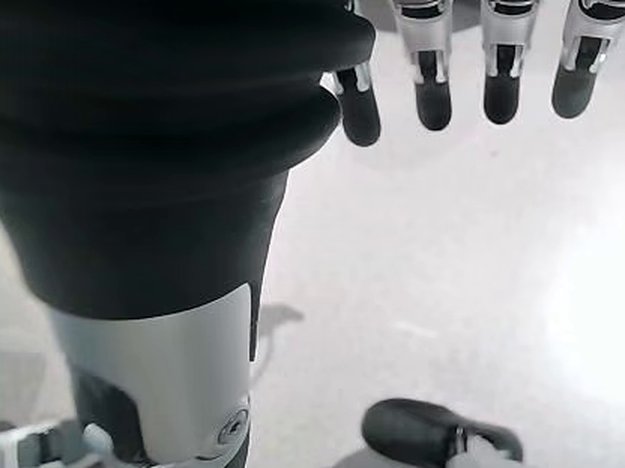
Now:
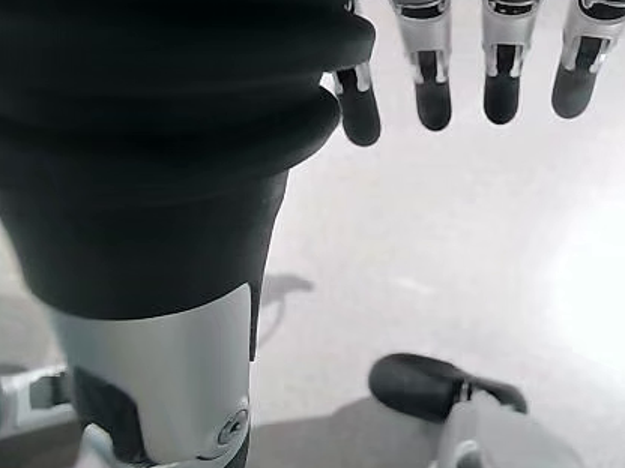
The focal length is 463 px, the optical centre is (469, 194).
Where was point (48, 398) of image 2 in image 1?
[36, 456]
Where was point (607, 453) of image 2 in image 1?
out of view
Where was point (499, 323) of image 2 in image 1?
[492, 363]
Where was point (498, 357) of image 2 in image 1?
[492, 399]
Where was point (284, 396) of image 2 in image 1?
[276, 447]
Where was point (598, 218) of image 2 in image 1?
[587, 254]
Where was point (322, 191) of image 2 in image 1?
[313, 234]
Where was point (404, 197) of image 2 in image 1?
[396, 238]
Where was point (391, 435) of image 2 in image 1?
out of view
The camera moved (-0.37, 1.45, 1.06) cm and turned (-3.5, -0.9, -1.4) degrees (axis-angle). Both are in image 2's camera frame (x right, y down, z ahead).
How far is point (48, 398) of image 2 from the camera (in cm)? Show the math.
In image 1: (36, 456)
Lens distortion: small
Corrected for the turn = (36, 456) rotated by (3.5, 0.9, 1.4) degrees = (57, 407)
Parallax in x = 57 - 48 = 9 px, too small to triangulate
Depth ≈ 49.3 cm
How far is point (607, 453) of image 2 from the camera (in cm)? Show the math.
In image 1: out of view, so can't triangulate
Depth ≈ 55.7 cm
